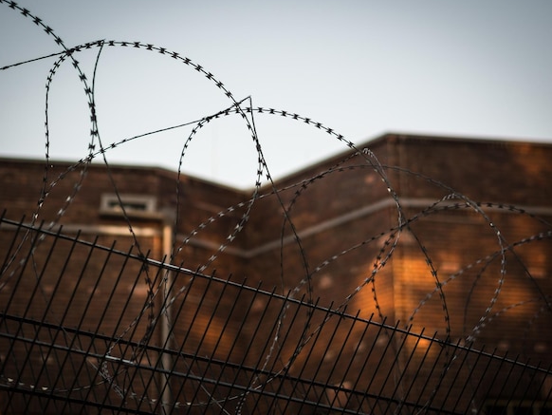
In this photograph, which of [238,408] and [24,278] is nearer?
[238,408]

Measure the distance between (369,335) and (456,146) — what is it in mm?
3949

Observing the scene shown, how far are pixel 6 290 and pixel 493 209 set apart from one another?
835 cm

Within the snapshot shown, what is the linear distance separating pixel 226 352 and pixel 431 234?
4.40 meters

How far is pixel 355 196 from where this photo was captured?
1633 cm

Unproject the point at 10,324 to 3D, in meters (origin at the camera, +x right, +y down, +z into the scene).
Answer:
(-4.20, 1.85, 14.39)

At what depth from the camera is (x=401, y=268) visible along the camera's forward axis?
15077 millimetres

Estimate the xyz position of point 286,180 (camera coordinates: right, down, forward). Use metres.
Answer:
(0.21, -0.52, 17.80)

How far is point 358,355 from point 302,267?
2.46 metres

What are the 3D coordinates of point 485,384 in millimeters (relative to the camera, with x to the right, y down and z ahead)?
(3289, 2775, 14312)

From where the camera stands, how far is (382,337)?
14.5m

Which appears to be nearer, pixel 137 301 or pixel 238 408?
pixel 238 408

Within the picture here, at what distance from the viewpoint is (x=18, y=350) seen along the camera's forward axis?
1424 cm

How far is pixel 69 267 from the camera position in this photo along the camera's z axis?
51.8 ft

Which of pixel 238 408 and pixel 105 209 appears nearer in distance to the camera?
pixel 238 408

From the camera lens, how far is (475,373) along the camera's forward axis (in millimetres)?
14507

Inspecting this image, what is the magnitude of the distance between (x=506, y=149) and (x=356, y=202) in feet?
9.44

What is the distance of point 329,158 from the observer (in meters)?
17.1

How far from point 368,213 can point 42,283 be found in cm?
580

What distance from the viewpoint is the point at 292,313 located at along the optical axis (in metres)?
16.7

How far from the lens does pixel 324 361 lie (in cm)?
1557
